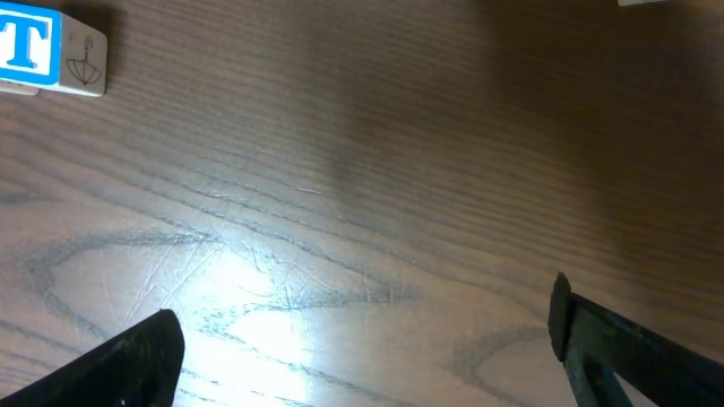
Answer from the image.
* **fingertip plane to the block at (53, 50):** 3in.
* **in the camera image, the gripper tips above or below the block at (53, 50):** Below.
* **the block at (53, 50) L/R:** Left.
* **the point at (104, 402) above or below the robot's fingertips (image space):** Below.
